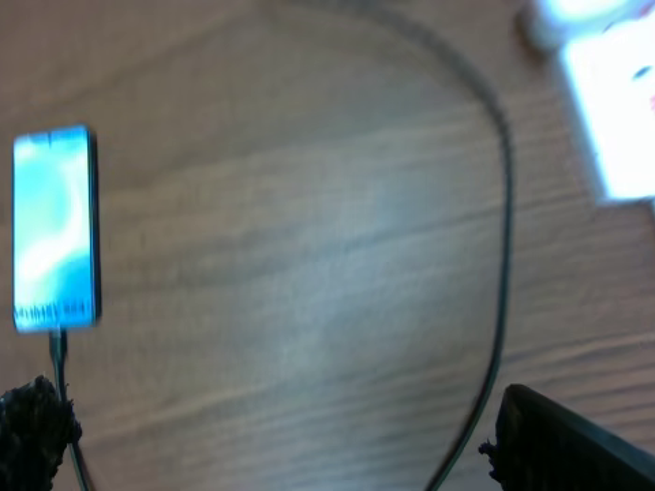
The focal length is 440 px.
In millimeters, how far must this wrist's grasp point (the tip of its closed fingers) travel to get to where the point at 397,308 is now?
216

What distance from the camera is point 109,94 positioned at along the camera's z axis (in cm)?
34.9

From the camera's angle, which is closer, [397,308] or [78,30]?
[397,308]

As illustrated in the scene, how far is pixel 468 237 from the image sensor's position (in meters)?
0.303

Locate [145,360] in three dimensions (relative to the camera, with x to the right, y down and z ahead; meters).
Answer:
(-0.137, 0.087, 0.320)

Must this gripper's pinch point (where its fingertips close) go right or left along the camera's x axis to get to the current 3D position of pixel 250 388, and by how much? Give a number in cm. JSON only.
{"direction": "left", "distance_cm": 4.5}

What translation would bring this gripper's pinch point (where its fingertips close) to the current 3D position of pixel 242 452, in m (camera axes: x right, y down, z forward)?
(-0.050, 0.110, 0.209)

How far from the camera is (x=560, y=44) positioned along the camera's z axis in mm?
289

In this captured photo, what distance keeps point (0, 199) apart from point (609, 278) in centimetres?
46.1

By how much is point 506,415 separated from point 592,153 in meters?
0.250

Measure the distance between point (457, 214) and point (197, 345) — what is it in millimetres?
205

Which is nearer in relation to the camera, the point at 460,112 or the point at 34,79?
the point at 460,112

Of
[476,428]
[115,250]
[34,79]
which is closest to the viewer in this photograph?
[476,428]

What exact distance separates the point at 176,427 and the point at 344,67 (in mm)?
291

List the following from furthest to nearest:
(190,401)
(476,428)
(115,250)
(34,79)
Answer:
(34,79) > (115,250) > (190,401) > (476,428)

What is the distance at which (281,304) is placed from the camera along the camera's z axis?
31.3 centimetres

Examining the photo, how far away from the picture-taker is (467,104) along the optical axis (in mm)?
314

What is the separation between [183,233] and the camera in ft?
1.076

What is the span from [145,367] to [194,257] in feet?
0.297

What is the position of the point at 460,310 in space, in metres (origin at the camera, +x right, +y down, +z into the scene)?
(0.086, 0.042, 0.298)

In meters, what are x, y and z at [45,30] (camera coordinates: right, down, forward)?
(-0.249, -0.190, 0.365)

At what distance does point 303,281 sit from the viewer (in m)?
0.313

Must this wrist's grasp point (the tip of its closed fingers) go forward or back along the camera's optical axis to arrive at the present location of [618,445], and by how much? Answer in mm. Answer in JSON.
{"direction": "back", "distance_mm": 24}

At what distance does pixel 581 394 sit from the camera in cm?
28.5

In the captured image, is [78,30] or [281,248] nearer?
[281,248]

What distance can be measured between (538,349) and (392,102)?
0.190 m

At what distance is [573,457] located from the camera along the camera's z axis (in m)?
0.075
